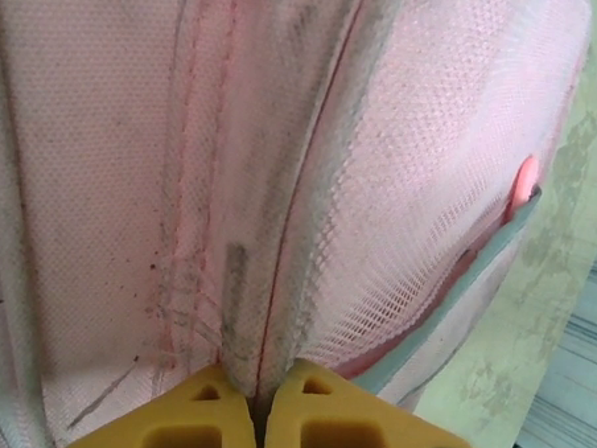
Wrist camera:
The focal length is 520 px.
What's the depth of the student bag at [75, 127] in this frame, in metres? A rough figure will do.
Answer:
Its depth is about 0.09 m.
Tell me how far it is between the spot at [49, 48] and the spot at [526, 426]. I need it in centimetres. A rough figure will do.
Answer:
Roughly 77 cm in a straight line.
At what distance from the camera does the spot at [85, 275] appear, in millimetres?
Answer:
It's 100 mm away.
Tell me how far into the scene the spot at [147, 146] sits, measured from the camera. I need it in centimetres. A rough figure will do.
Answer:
Looks like 10 cm.
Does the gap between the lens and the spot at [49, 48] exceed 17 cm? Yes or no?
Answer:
no
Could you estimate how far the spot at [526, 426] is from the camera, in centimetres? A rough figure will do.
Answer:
Close to 71 cm.
